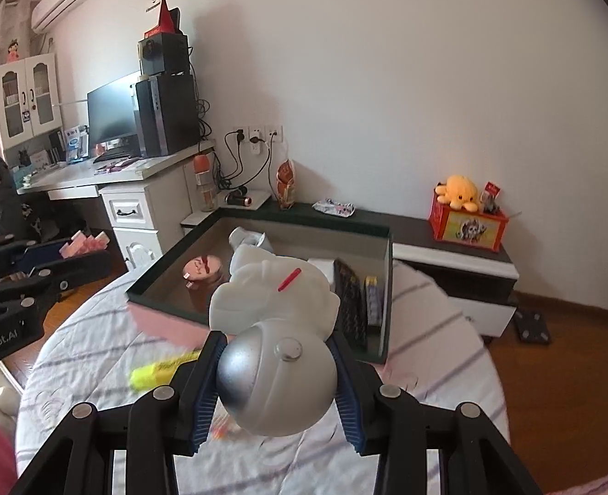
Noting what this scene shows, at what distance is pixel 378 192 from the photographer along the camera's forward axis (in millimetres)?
1313

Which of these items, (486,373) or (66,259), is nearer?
(66,259)

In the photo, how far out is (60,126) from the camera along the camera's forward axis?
4.926 ft

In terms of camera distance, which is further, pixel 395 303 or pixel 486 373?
pixel 395 303

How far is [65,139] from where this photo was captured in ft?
5.048

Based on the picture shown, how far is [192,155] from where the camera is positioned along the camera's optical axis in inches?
48.88

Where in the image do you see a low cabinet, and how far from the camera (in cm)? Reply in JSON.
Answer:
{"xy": [453, 247], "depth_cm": 107.0}

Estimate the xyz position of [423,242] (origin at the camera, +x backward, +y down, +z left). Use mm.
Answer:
(-1099, -27, -497)

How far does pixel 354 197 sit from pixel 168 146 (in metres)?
0.896

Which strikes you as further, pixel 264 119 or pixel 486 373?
pixel 264 119

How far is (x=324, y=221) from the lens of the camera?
426 millimetres

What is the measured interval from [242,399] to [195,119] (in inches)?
56.18

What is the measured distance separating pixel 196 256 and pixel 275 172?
105.6 centimetres

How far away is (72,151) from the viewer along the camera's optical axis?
1.524 metres

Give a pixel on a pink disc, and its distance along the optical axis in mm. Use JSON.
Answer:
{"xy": [202, 270], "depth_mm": 311}

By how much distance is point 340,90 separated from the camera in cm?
111.6

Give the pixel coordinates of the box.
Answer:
(384, 276)

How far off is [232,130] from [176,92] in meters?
0.358

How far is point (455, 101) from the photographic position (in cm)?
99.9

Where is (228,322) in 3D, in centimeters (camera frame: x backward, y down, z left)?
(-10.2, 2.8, 2.8)
